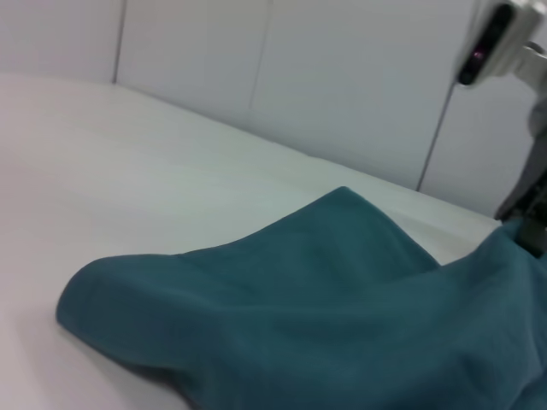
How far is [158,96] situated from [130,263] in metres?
0.990

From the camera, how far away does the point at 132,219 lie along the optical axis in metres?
0.454

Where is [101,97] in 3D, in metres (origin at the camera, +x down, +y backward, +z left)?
(-0.221, -1.041, 0.331)

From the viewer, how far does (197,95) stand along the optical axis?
3.755ft

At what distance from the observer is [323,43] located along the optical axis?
96.8 cm

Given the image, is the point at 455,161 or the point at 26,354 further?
the point at 455,161

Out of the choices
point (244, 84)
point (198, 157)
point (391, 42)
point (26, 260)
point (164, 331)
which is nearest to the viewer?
point (164, 331)

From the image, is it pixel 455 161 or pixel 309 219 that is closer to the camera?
pixel 309 219

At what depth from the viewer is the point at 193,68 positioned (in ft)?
3.744

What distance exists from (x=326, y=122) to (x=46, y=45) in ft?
1.996

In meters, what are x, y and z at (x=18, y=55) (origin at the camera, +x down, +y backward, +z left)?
(-0.309, -1.055, 0.500)

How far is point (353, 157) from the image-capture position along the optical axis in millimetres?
964

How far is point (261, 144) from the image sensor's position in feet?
3.200

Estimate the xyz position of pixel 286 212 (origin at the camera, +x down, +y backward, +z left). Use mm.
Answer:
(4, -587, -21)

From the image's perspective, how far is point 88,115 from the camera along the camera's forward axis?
2.772 feet

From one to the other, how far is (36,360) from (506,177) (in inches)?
30.05

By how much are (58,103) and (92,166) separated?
0.358 m

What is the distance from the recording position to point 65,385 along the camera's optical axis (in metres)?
0.236

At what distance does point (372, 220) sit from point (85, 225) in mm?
226

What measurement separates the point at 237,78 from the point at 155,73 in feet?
0.748

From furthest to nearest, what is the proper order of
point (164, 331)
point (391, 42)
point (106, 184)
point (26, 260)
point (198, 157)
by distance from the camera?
1. point (391, 42)
2. point (198, 157)
3. point (106, 184)
4. point (26, 260)
5. point (164, 331)

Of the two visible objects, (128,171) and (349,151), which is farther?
(349,151)

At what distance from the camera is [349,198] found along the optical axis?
376 mm
